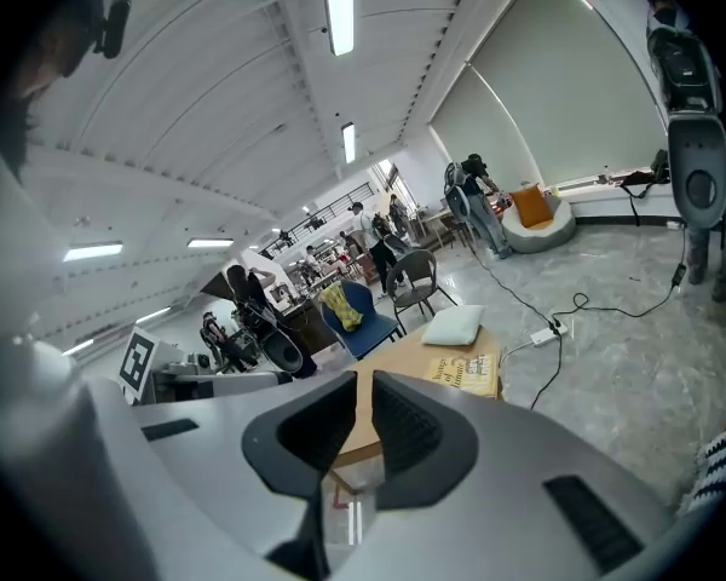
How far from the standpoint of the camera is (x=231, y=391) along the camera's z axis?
0.388ft

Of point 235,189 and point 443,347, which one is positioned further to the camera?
point 235,189

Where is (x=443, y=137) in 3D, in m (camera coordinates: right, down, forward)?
(1.608, -3.087, 2.835)

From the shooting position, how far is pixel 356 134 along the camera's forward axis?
287.3 cm

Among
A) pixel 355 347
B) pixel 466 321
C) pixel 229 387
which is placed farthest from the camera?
pixel 355 347

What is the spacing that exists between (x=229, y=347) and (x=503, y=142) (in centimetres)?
619.9

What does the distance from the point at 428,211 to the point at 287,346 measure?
492.7cm

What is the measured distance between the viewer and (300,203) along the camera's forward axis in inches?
170.39

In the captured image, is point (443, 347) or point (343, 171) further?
point (343, 171)

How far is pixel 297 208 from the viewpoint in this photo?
4350 millimetres

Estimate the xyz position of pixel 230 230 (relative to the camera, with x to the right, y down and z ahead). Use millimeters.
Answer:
(-3077, -1361, 3614)

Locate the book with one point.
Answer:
(467,369)

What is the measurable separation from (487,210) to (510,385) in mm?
1939

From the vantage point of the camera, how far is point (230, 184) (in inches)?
90.02

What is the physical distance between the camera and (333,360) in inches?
85.67

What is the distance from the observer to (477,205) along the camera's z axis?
5.991 ft

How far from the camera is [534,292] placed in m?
1.14

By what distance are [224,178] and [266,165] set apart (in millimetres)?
714
